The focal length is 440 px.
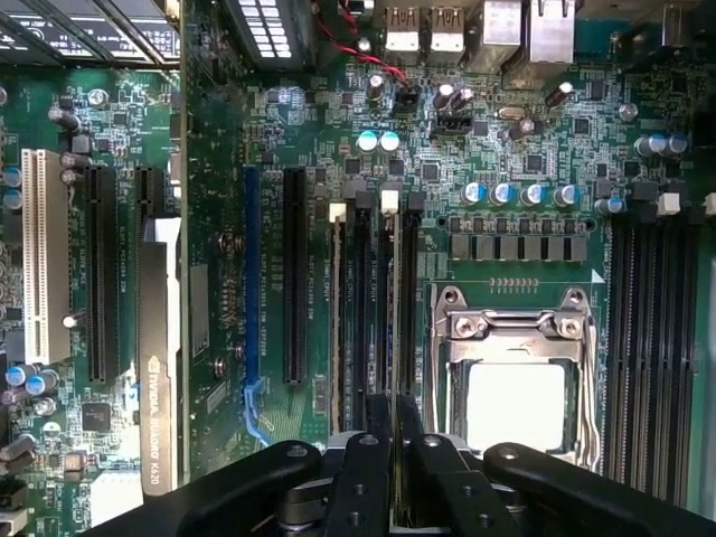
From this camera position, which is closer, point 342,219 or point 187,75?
point 187,75

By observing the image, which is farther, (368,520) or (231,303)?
(231,303)

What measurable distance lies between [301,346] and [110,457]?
0.10 meters

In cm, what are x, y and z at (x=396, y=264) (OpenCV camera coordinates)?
(1.6, -0.4, 18.5)

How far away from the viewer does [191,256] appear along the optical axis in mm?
123

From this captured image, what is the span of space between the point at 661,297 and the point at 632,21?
11.6cm

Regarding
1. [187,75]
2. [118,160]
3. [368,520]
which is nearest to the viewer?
[368,520]

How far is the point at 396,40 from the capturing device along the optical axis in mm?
171

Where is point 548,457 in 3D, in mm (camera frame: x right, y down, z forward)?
(44, 42, 100)

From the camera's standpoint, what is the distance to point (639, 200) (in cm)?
19.0

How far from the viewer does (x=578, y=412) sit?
19.2 cm

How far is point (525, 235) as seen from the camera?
189 millimetres

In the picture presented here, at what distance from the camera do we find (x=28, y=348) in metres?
0.17

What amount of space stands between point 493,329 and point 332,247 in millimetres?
78

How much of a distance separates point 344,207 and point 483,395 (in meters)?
0.10

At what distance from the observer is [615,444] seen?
197mm

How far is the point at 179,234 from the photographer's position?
12.2 centimetres

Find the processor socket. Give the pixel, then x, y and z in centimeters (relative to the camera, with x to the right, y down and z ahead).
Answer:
[515, 380], at (6.8, 4.6, 18.9)
